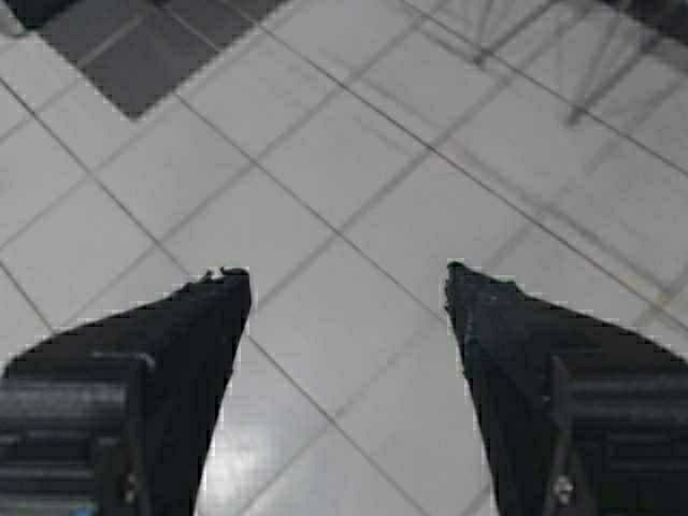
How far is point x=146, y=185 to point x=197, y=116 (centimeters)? That's roughly 20.0 centimeters.
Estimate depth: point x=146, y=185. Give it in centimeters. Maybe 152.8 centimeters.
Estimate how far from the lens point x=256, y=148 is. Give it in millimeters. I'd say 1527 millimeters.
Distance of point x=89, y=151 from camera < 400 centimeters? Yes.
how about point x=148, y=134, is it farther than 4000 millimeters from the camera No.
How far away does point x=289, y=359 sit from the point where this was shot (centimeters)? Approximately 131.0 centimeters.
